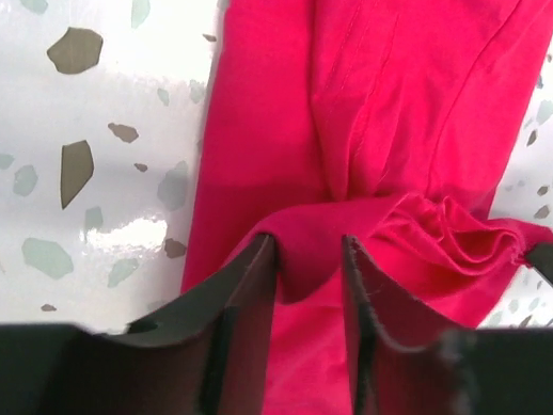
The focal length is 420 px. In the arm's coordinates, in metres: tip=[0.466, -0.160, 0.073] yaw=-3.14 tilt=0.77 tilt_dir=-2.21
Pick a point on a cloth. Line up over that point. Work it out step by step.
Cloth: pixel (385, 36)
Spot straight below the gripper: (298, 235)
Gap right in the picture ≈ 0.063 m
Gap up in the picture ≈ 0.075 m
Picture right, in the arm's axes = (cos(yaw), sin(yaw)) = (cos(-3.14), sin(-3.14)) = (-1.000, -0.002)
Picture up, in the arm's axes = (-sin(yaw), cos(yaw)) = (0.002, -1.000)
Move = gap right × picture right + gap up × picture up = 0.063 × (-1.000, -0.002) + 0.075 × (0.002, -1.000) = (-0.063, -0.075) m
Goal = tip + move = (0.466, -0.160) + (-0.063, -0.075) = (0.403, -0.235) m
Distance to move = √((-0.063)² + (-0.075)²) = 0.098 m
Lined up already (within 0.02 m)? 0.098 ≥ 0.02, so no
